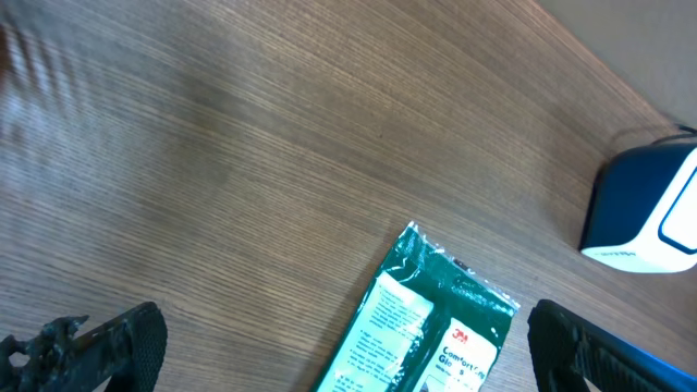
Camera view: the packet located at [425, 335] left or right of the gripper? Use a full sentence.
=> Relative to the end effector, the packet located at [425, 335] falls on the right.
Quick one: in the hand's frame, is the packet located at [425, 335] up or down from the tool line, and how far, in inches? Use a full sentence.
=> The up/down offset of the packet located at [425, 335] from the tool axis, in the tool frame, is 5.7 in down.
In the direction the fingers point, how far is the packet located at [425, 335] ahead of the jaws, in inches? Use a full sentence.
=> Along where the gripper points, the separation between its tips and the packet located at [425, 335] is 5.0 in.
